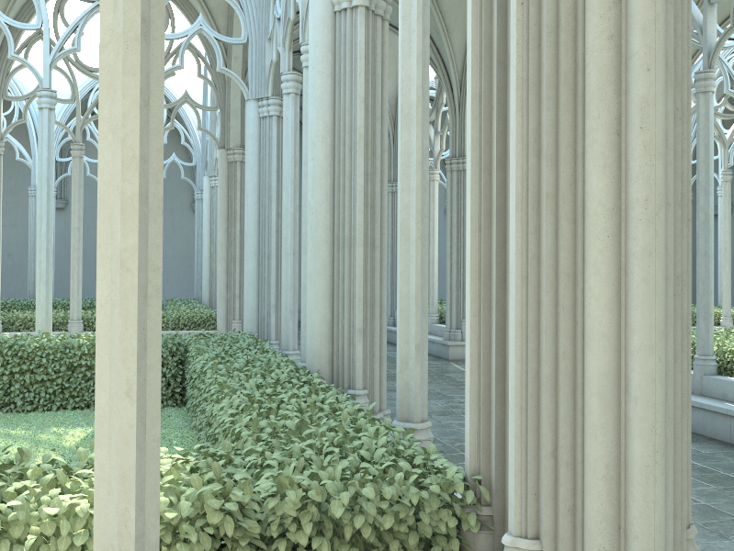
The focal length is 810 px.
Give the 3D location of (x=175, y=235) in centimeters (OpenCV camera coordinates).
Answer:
(-654, -137, 2759)

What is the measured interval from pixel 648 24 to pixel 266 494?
7.00 feet

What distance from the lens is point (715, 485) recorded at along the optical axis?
683cm

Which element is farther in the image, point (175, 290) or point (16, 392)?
point (175, 290)

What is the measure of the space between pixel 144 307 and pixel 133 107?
2.03 feet

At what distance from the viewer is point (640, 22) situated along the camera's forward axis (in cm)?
269

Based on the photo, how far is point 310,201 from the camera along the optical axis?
6.58m

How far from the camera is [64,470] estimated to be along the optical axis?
333 centimetres

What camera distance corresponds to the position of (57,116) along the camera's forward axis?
22.8 m

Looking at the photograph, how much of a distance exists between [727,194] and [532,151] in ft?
56.6

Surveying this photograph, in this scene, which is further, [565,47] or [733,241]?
[733,241]

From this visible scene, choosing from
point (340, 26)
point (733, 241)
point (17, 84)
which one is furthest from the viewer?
point (733, 241)

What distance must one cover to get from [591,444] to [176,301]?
2001 cm

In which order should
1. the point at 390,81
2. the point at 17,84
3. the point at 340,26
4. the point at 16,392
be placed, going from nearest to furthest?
the point at 340,26, the point at 16,392, the point at 390,81, the point at 17,84

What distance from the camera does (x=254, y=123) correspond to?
1097 cm

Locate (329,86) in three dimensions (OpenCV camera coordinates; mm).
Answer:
(-304, -1519, 6518)

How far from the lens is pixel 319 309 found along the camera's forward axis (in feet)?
21.4

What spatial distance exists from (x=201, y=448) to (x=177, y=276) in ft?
69.1

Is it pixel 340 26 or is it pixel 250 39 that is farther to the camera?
pixel 250 39

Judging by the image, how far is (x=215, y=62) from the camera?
15.5m

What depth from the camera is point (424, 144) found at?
16.7 feet

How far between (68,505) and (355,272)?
3.77m

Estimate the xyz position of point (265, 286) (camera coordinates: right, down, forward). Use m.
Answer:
(-1.37, 0.14, 10.92)
